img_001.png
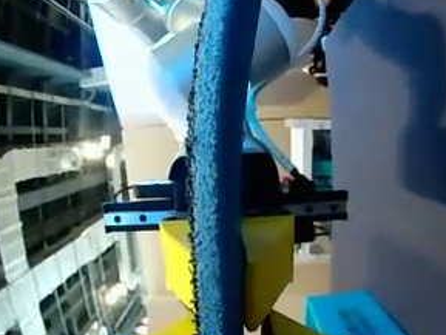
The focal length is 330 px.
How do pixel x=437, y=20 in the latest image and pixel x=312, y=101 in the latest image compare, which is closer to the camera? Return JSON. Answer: {"estimate": "pixel x=437, y=20 in the latest image"}
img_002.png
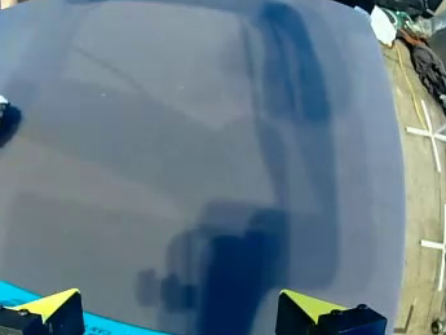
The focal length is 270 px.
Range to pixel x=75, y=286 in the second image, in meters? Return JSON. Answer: {"estimate_m": 0.29}
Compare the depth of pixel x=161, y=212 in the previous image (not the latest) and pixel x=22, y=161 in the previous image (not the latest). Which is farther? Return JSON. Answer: {"estimate": "pixel x=22, y=161 in the previous image (not the latest)"}
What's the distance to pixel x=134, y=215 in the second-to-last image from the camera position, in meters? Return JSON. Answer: {"estimate_m": 0.17}
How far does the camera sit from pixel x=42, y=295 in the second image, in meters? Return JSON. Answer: {"estimate_m": 0.29}
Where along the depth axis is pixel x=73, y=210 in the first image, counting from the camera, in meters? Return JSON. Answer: {"estimate_m": 6.82}
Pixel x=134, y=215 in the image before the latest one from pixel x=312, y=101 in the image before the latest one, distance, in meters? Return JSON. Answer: {"estimate_m": 2.10}
